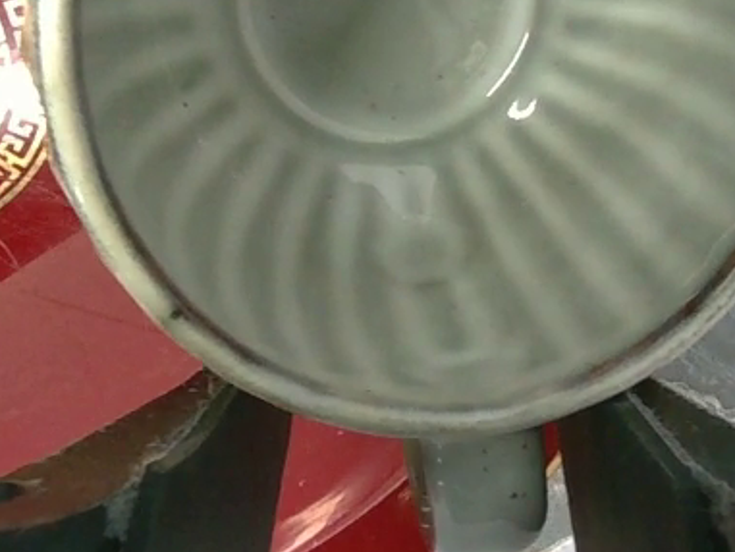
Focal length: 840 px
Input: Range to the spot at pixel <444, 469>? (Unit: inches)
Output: I'd say 4.5 in.
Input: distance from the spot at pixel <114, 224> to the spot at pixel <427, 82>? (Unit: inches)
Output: Straight line: 2.0 in.
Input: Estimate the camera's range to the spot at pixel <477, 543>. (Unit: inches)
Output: I'd estimate 4.6 in.
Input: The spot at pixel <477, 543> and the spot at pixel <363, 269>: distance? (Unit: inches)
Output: approx 1.7 in
